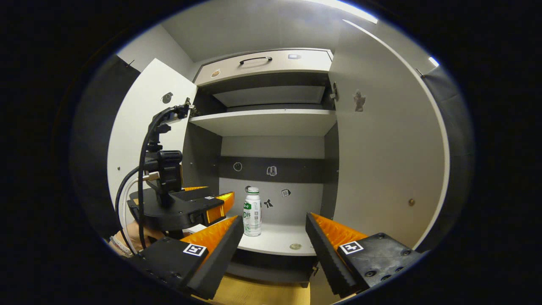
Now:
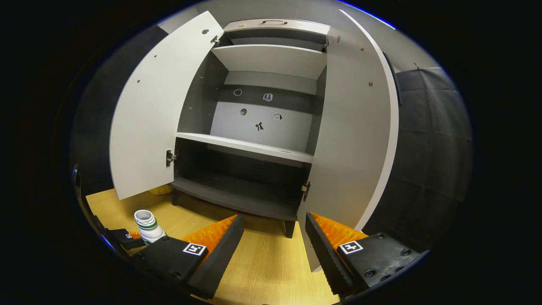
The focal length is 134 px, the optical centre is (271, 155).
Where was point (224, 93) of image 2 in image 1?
[223, 167]
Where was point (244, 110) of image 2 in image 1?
[248, 187]
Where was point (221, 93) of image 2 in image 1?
[220, 168]
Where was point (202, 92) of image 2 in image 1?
[198, 177]
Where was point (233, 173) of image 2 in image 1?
hidden
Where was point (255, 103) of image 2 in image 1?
[259, 179]
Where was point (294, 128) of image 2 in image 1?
[304, 203]
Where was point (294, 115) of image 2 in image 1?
[303, 188]
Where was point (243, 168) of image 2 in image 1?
hidden
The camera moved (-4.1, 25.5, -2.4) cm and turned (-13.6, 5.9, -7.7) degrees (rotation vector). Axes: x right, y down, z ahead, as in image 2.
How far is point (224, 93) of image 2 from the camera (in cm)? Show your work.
Same point in image 1: (223, 167)
Lens distortion: too large to triangulate
Depth by eye: about 60.6 cm
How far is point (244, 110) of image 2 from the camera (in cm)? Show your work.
Same point in image 1: (248, 187)
Lens distortion: too large to triangulate
Depth by eye: about 61.4 cm
